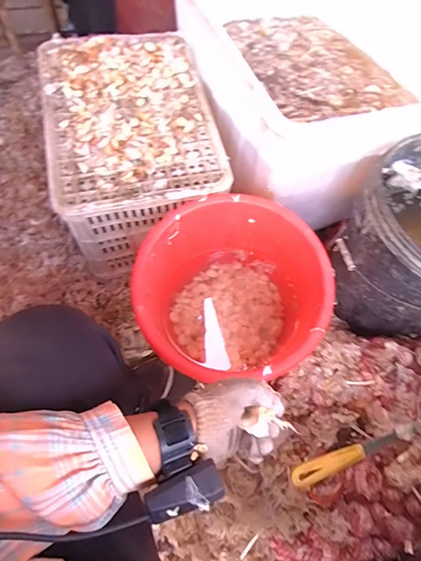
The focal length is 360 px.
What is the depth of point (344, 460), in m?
0.566
